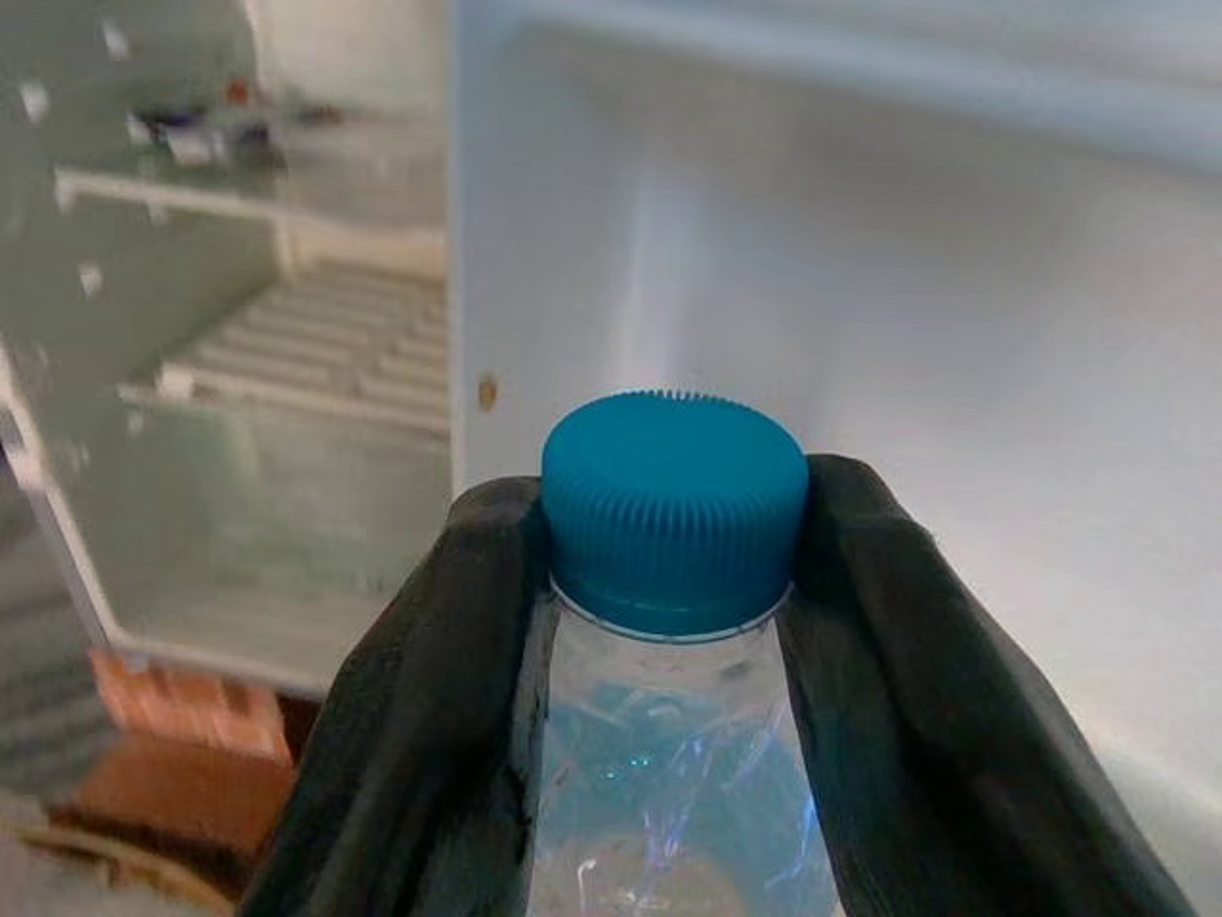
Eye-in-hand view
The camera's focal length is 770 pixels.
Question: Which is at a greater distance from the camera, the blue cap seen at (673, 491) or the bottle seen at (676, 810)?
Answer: The bottle.

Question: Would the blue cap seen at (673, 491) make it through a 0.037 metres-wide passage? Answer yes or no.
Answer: Yes.

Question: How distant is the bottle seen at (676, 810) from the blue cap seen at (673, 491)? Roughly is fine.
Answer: Roughly 5 centimetres.

